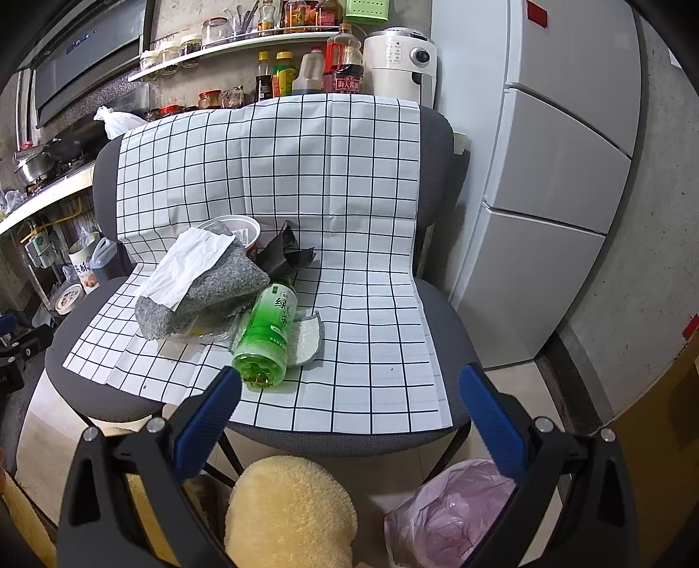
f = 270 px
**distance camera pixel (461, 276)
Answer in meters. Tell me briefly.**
In this image, the depth of pixel (461, 276) is roughly 0.632 meters.

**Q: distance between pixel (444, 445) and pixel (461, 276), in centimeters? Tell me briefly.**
The direct distance between pixel (444, 445) and pixel (461, 276) works out to 50.8 centimeters.

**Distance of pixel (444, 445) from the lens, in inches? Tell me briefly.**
The z-distance from the camera to pixel (444, 445) is 27.3 inches.

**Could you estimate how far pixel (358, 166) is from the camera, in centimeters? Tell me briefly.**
Pixel (358, 166) is at a depth of 46.5 centimeters.

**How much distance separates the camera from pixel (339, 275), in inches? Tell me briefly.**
The z-distance from the camera to pixel (339, 275) is 21.4 inches.

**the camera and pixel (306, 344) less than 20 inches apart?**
Yes.

